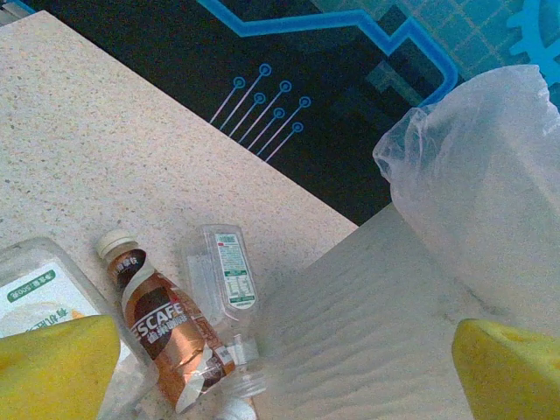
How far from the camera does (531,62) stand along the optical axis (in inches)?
17.29

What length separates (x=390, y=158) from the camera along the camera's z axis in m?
0.27

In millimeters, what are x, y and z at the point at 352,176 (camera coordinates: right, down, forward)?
(124, -57, 587)

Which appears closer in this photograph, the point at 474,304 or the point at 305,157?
the point at 474,304

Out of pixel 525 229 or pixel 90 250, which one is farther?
pixel 90 250

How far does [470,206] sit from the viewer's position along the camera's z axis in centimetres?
18.9

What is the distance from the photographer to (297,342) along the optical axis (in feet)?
0.98

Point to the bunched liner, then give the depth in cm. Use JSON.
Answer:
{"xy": [490, 175], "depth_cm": 17.9}

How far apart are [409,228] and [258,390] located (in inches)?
7.65

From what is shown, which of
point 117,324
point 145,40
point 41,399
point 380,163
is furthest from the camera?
point 145,40

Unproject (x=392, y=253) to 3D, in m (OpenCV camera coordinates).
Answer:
(0.082, 0.032, 0.249)

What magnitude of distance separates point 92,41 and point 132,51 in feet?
0.18

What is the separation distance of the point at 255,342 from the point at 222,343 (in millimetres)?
50

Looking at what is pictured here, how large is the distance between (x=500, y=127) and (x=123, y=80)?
46.1 cm

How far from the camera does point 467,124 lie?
0.20 m

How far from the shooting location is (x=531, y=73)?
186 mm

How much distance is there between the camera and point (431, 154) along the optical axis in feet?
0.71

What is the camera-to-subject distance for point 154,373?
24.6cm
